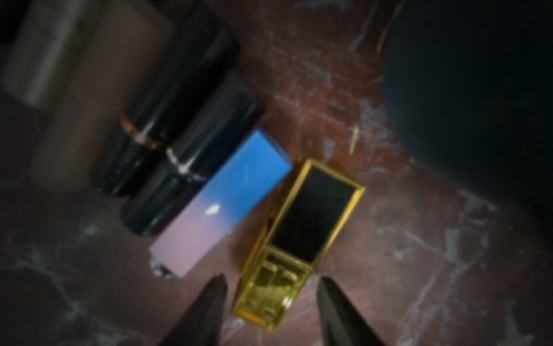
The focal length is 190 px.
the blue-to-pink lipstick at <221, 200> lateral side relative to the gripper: left
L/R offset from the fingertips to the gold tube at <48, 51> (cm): left: 8.0
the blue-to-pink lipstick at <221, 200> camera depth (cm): 7.7
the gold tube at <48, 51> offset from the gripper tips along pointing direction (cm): 1.6
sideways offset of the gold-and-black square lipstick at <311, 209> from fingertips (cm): right: 1.5
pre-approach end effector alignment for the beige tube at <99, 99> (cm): left: 6.4, up: 7.9
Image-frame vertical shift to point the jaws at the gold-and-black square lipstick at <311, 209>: up
